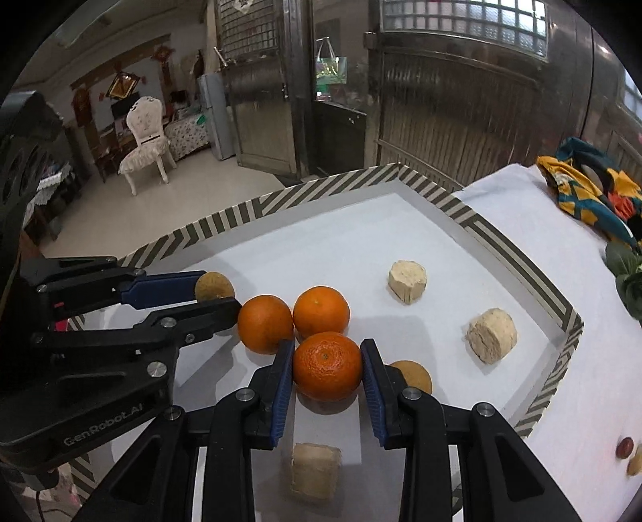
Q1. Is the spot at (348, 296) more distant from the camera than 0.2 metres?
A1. No.

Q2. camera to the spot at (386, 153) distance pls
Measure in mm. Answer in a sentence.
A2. The spot at (386, 153) has a depth from the camera of 933 millimetres.

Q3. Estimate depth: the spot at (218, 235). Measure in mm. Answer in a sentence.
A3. Along the camera's viewing axis, the spot at (218, 235) is 183 millimetres out.

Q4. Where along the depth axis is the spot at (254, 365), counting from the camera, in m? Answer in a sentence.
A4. Seen from the camera, the spot at (254, 365) lies at a depth of 0.135 metres.

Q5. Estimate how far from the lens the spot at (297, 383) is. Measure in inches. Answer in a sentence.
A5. The spot at (297, 383) is at a depth of 4.2 inches.

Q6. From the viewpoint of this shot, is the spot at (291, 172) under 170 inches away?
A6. Yes.

